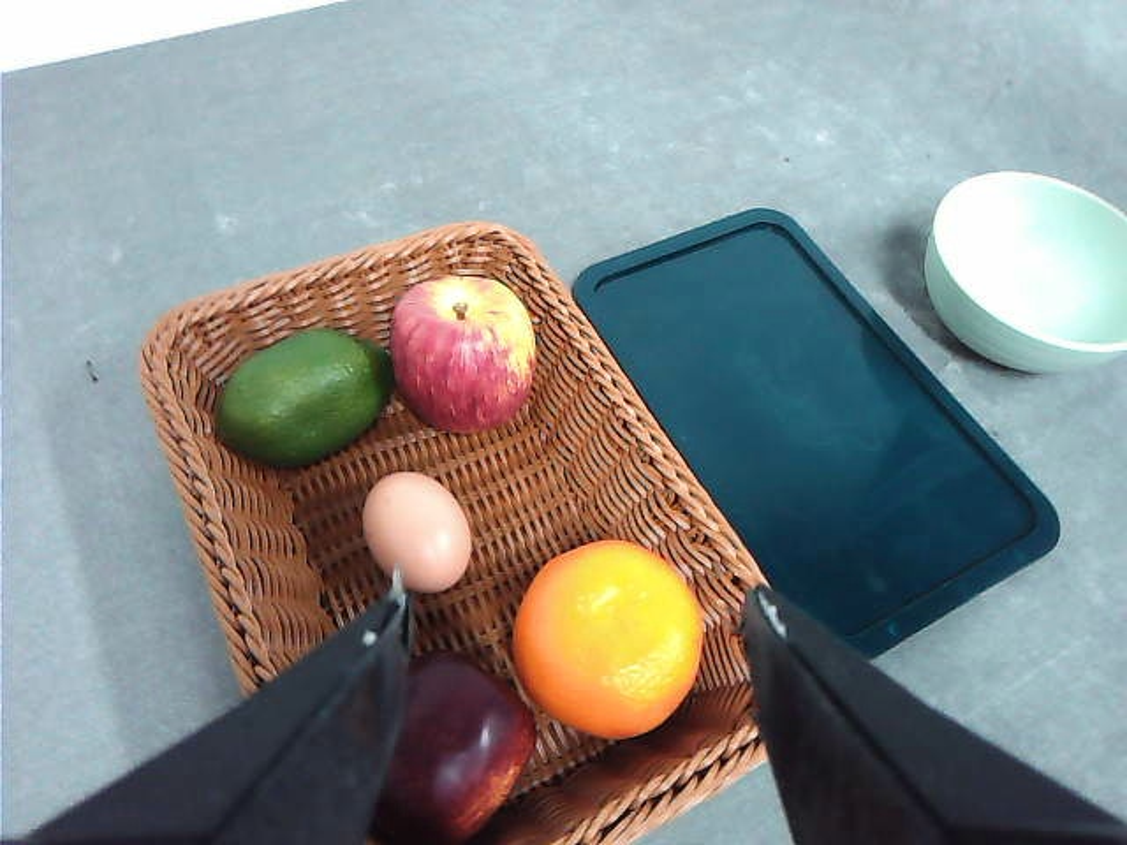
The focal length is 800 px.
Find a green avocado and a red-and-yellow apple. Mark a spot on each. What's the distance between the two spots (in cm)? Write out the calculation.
Green avocado: pixel (303, 396), depth ≈ 36.3 cm
Red-and-yellow apple: pixel (462, 351), depth ≈ 36.3 cm
Difference across the image ≈ 7.5 cm
Depth difference = 36.3 - 36.3 = 0.0 cm
Total distance = √(difference across the image² + depth difference²) = √(7.5² + 0.0²) = 7.5 cm
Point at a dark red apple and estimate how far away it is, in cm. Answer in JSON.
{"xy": [462, 749], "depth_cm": 28.1}
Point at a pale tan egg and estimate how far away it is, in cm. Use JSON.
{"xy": [419, 532], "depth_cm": 34.5}
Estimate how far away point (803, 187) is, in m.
0.57
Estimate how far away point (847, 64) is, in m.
0.65
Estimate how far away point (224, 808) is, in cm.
7.2
